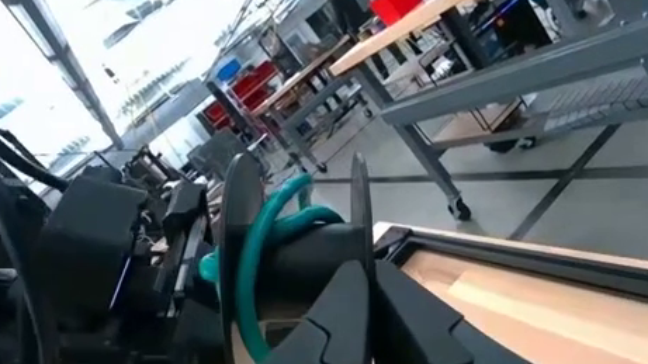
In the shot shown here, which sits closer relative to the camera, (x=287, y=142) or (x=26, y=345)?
(x=26, y=345)

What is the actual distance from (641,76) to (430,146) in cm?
94.1

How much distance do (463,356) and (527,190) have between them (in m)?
2.236

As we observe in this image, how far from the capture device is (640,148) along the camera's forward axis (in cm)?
178.9

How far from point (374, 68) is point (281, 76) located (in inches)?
141.36

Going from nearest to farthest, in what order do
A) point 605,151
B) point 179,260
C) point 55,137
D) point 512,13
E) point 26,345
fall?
point 26,345 → point 179,260 → point 605,151 → point 512,13 → point 55,137

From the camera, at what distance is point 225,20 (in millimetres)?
5183

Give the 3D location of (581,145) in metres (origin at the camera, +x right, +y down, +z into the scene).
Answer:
(1.204, -0.170, 2.110)

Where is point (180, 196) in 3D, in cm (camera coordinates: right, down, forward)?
(-8.8, 0.9, 28.0)

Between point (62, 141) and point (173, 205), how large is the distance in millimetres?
4958

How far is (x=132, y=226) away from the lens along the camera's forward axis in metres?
0.204

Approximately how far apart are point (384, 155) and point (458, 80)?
239.6 centimetres

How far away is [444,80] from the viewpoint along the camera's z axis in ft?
5.717

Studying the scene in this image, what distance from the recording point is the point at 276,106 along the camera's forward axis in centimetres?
523.1

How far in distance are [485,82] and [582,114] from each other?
0.305 m

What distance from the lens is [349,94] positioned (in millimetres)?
5507

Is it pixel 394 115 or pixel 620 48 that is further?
pixel 394 115

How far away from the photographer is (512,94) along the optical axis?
1423mm

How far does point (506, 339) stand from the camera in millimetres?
426

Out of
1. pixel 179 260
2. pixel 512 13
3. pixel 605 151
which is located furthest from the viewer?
pixel 512 13

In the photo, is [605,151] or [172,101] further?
[172,101]

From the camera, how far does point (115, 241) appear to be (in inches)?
7.65

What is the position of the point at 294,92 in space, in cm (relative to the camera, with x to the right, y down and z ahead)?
(-33.3, -101.8, 520.9)
